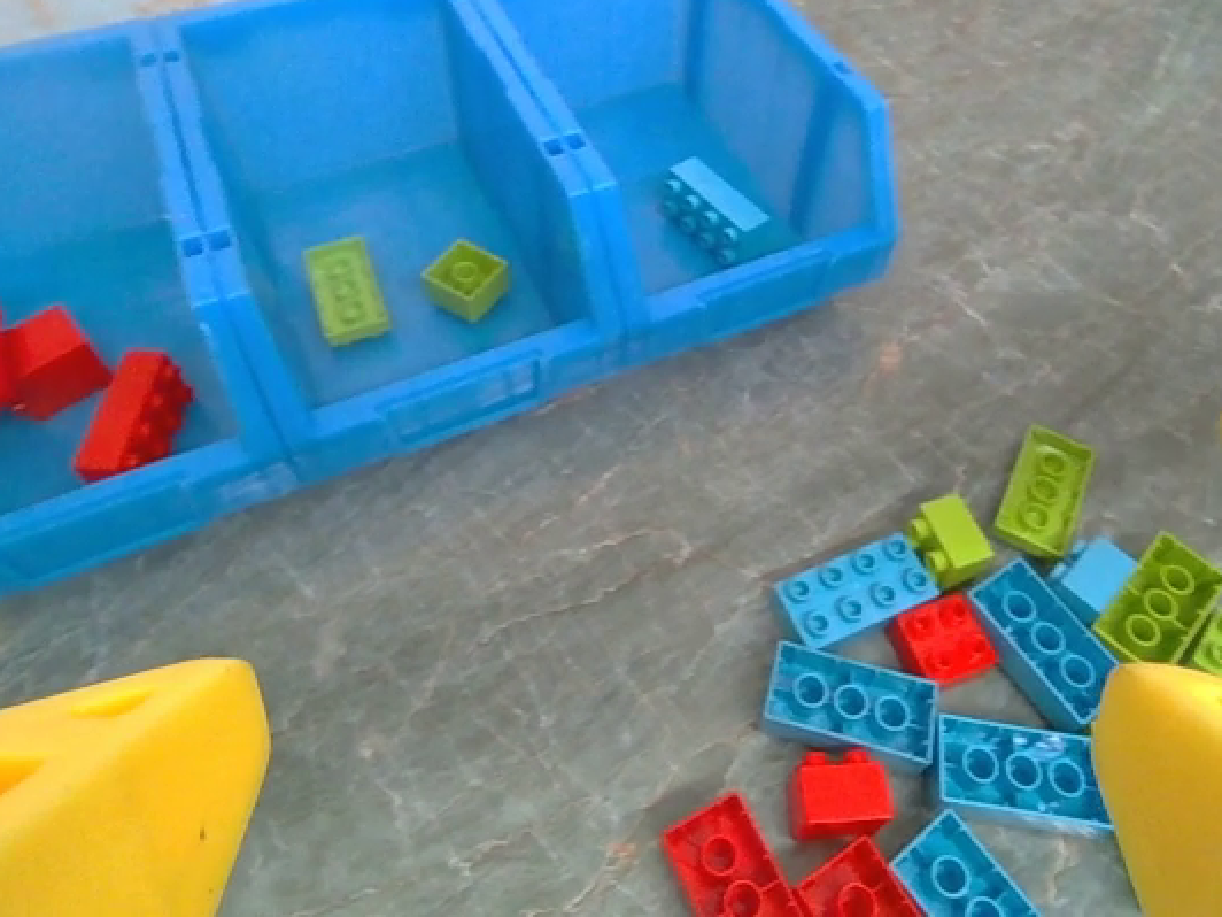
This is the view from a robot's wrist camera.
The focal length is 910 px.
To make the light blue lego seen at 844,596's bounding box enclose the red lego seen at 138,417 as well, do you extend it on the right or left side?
Left.

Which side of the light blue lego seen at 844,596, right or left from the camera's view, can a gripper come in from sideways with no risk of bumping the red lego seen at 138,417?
Right.

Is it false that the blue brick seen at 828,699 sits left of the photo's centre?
Yes.

